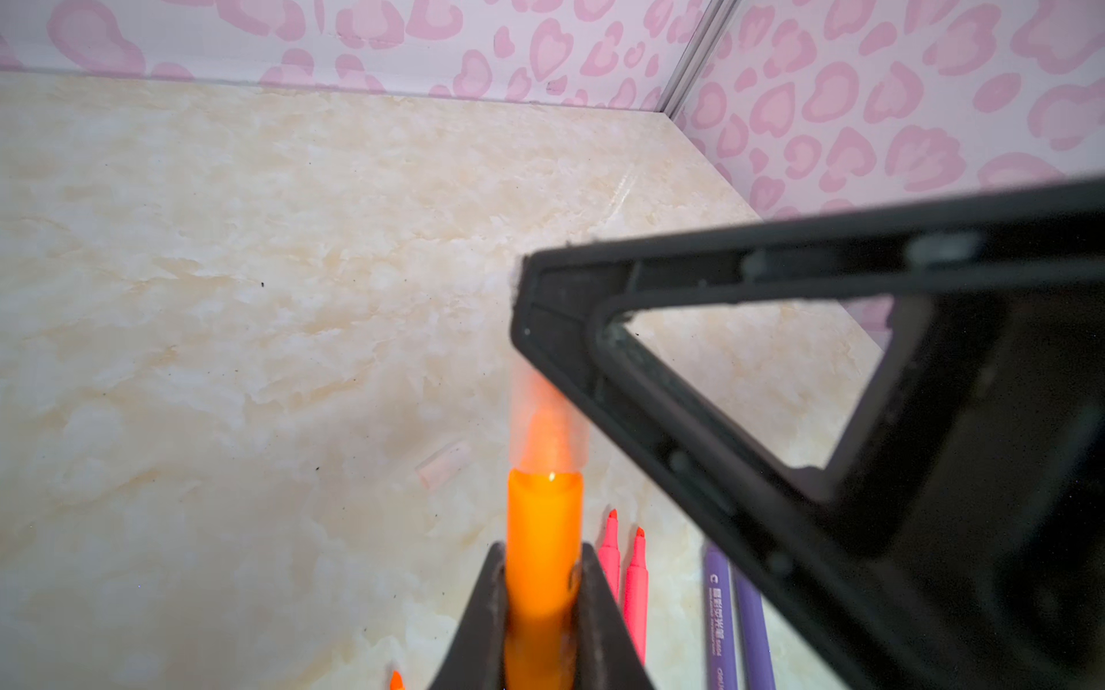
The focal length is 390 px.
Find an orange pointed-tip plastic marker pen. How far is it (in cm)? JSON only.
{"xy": [543, 645], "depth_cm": 6.5}
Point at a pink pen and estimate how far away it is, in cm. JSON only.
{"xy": [612, 525], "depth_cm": 27.3}
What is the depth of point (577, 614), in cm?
6.9
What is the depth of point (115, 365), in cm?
23.5
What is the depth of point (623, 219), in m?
0.494
